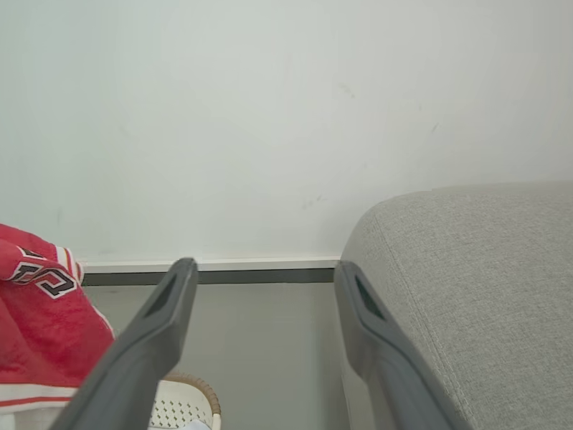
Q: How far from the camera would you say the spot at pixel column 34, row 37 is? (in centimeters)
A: 60.0 centimeters
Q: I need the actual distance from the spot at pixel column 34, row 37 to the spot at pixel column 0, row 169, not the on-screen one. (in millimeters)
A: 293 millimeters
